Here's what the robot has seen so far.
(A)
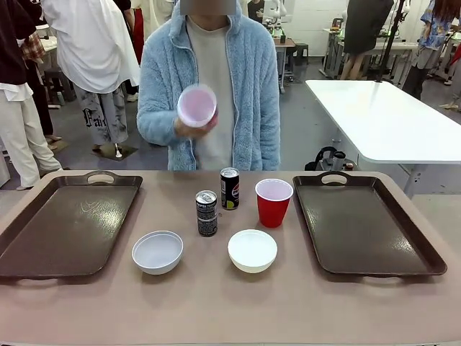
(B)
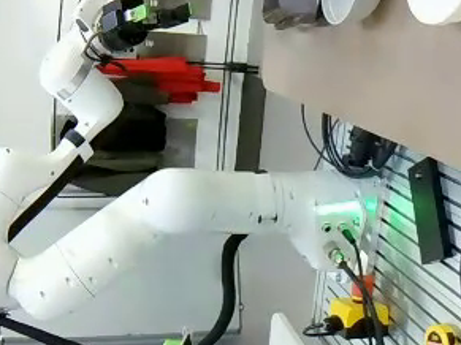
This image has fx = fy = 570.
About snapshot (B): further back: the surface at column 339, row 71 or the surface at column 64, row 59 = The surface at column 64, row 59.
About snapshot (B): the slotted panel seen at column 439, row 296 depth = 767 millimeters.
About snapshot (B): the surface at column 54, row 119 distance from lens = 4121 millimeters.
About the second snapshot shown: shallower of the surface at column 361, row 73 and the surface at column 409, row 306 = The surface at column 361, row 73.
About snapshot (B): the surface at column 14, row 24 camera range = 3895 millimeters.
